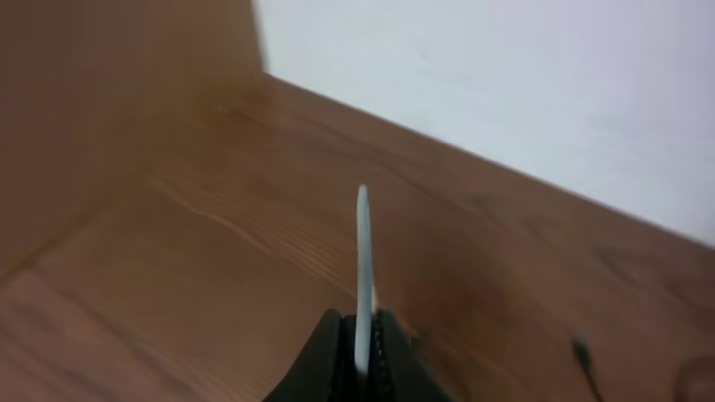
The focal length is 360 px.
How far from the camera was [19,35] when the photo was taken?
406 millimetres

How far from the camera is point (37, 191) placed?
1.603 feet

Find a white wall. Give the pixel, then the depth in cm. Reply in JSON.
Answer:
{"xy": [504, 91], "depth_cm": 55.7}

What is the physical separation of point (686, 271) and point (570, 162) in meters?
0.228

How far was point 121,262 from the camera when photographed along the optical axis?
51.4 centimetres

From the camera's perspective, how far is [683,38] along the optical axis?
41.0cm

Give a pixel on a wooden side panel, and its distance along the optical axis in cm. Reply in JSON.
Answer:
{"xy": [91, 101], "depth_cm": 49.9}

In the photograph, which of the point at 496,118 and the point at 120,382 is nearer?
the point at 120,382

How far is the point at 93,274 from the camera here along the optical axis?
0.502m

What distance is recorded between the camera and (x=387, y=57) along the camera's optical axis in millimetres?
620

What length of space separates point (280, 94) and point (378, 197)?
0.332m

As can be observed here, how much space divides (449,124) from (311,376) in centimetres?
63.2

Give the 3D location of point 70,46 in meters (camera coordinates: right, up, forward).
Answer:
(-0.364, 0.196, 0.452)

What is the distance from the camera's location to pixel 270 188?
1.986 ft

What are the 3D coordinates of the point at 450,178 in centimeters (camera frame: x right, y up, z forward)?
(15.8, 4.1, 63.2)

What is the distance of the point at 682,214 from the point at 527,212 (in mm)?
222

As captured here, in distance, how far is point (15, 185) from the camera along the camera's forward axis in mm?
463

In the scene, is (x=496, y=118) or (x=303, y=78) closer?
(x=496, y=118)
